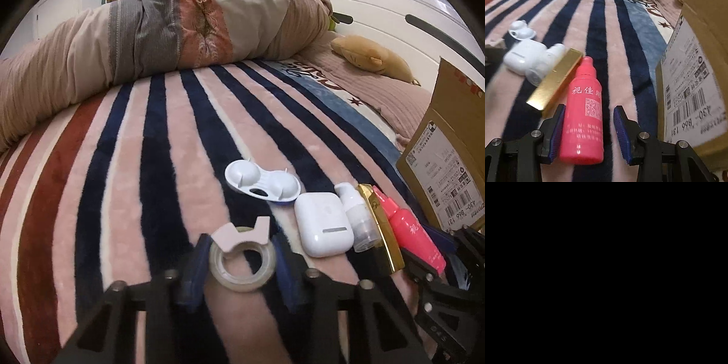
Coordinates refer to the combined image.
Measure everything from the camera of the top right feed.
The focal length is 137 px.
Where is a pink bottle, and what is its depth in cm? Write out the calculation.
Position in the image: (584, 111)
Opposite edges: (565, 108), (602, 113)
Size in pixels = √((602 − 565)² + (113 − 108)²) = 37 px
True size ≈ 2.9 cm
Depth = focal length × true size ÷ size in pixels = 137 × 2.9 ÷ 37 = 10.7 cm
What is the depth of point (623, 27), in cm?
25.8
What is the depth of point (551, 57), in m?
0.149
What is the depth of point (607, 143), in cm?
11.1
